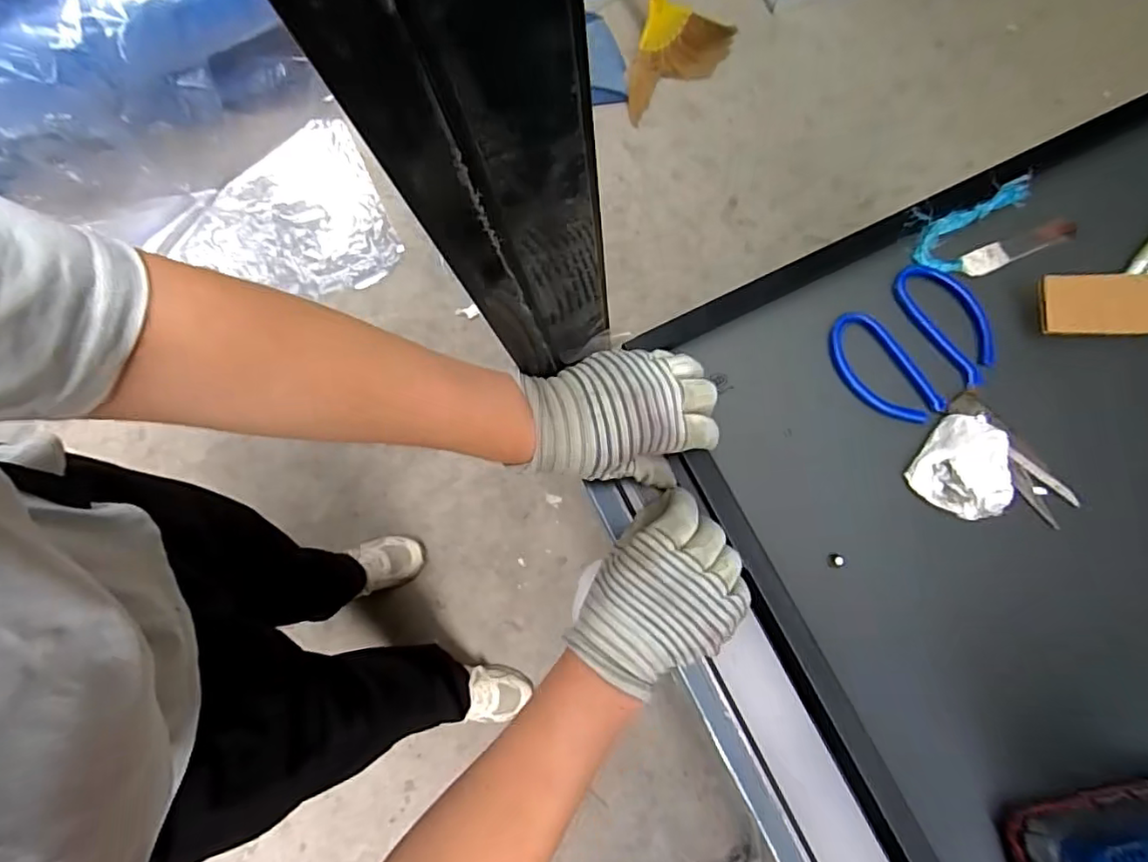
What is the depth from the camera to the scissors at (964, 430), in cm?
42.4
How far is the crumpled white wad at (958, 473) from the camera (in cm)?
39.3
